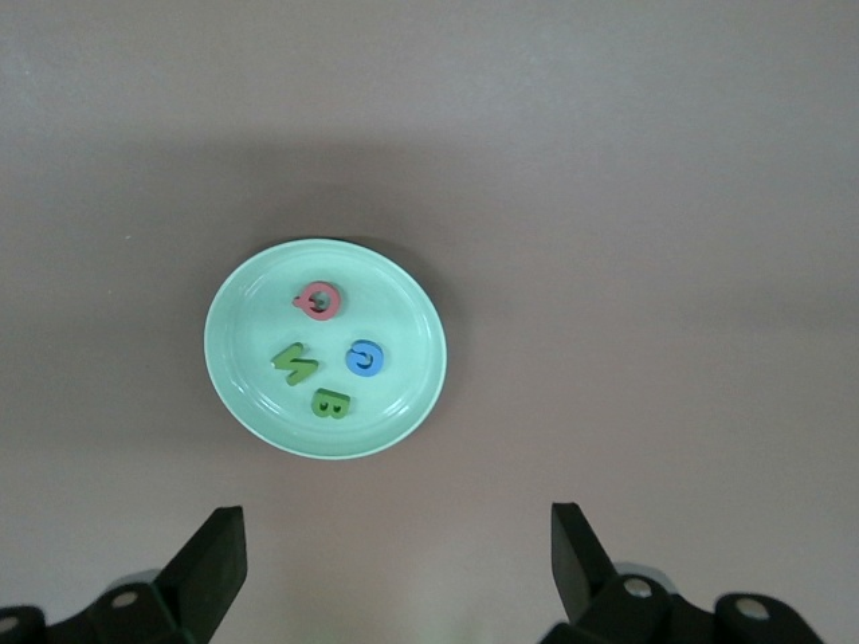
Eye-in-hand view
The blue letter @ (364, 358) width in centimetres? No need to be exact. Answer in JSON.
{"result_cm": 3}
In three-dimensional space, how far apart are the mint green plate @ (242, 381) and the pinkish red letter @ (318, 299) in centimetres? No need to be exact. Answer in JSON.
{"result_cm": 10}
